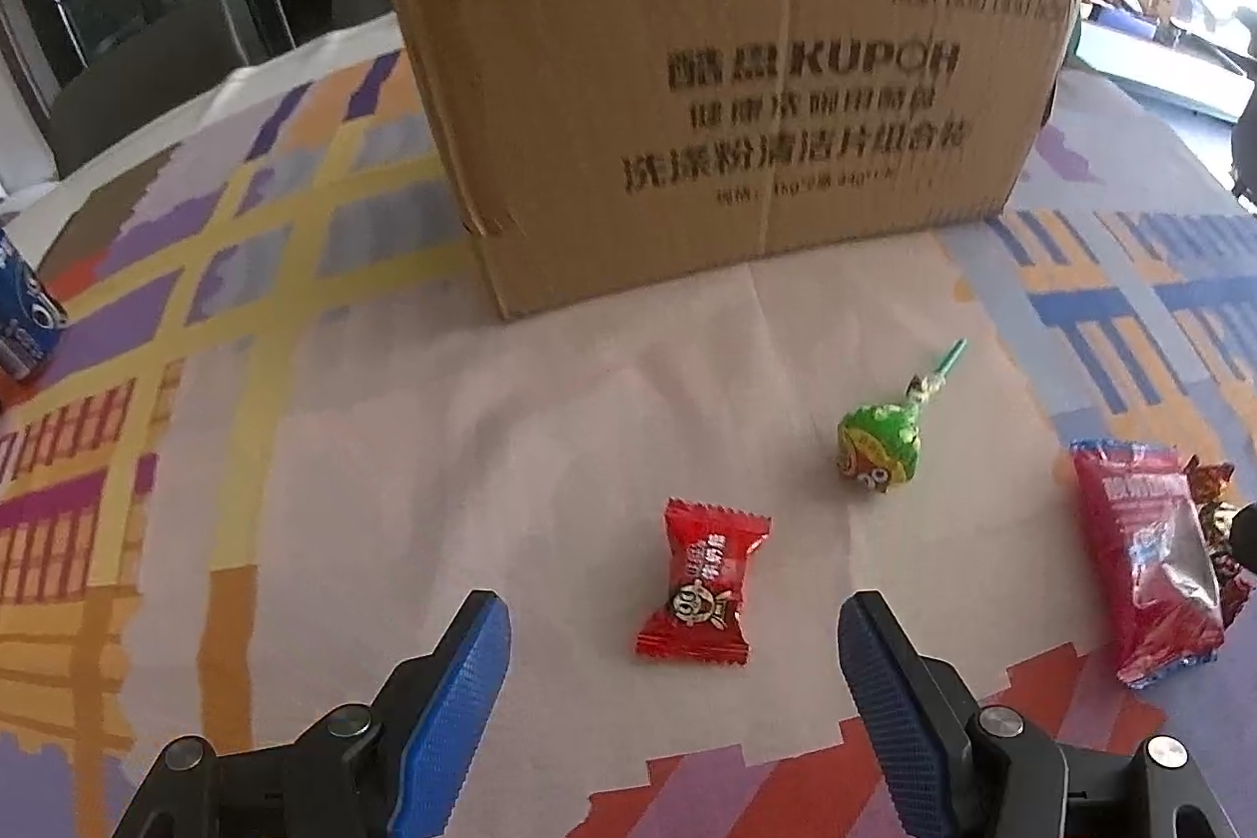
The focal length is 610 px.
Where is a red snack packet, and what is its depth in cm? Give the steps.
Position in the image: (711, 541)
Opposite edges: (689, 658), (717, 507)
Size in the image = √((717 − 689)² + (658 − 507)²) = 154 px
Actual size ≈ 4.0 cm
Depth = focal length × actual size ÷ size in the image = 610 × 4.0 ÷ 154 = 15.8 cm
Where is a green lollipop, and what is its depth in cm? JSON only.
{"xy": [878, 437], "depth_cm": 16.3}
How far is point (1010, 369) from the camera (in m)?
0.200
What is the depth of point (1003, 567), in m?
0.162
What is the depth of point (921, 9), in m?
0.142
